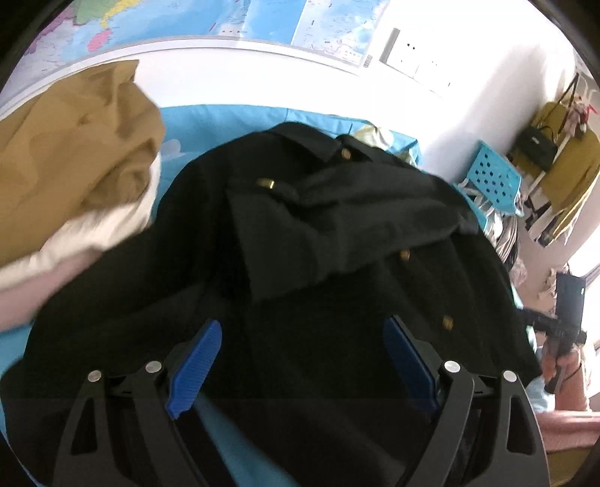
Input: Say how far point <453, 233> is from the black coat located at <337, 239>. (in metres)
If something is missing from the image, reply "NOT_FOUND".
Output: roughly 0.206 m
Input: How long would a straight line from point <429, 203> to point <416, 307> be? (in metres)
Output: roughly 0.145 m
Input: Please tell me the depth of point <473, 142> as seen from the camera. (in metres)
Output: roughly 0.559 m
